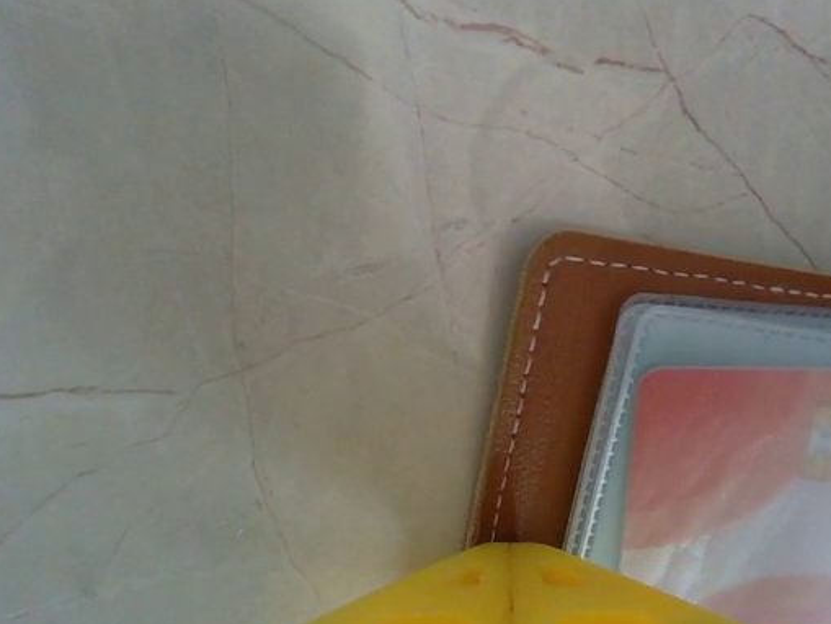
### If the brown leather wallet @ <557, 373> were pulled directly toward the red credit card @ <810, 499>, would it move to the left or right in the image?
Right.

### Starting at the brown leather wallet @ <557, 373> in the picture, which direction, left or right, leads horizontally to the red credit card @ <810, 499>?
Right.

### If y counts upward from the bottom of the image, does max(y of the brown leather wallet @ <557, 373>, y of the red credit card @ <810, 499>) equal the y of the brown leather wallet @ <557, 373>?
Yes.

